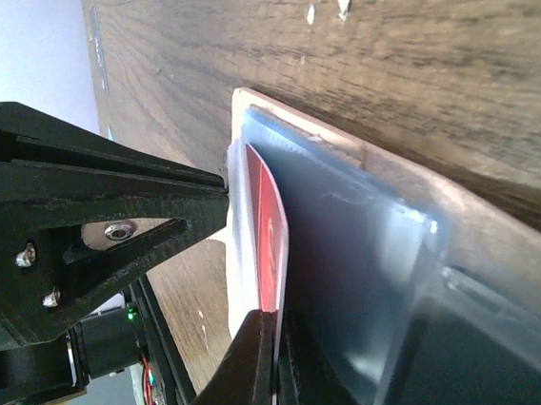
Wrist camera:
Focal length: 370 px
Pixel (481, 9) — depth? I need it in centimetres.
4.9 cm

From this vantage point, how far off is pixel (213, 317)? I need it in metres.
0.189 m

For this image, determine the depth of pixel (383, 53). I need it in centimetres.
6.5 cm

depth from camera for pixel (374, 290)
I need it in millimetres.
75 mm

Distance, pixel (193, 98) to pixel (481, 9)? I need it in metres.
0.123 m

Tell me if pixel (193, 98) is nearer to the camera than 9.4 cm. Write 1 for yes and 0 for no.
0

